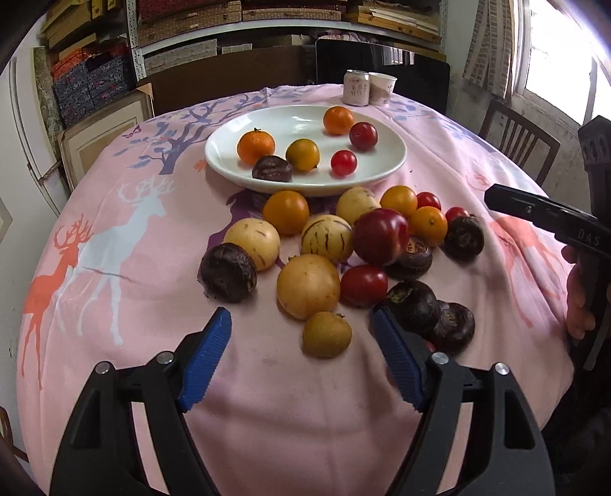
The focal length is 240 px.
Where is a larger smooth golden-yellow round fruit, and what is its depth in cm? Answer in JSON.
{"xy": [308, 286], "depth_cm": 14.0}
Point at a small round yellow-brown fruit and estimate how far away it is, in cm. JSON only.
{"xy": [327, 335], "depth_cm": 12.4}
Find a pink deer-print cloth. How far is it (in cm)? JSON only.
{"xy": [115, 214], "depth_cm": 22.2}
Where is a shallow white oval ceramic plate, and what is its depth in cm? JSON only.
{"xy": [237, 126], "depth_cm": 31.0}
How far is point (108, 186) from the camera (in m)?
0.267
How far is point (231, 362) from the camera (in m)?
0.132
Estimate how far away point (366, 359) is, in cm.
13.3
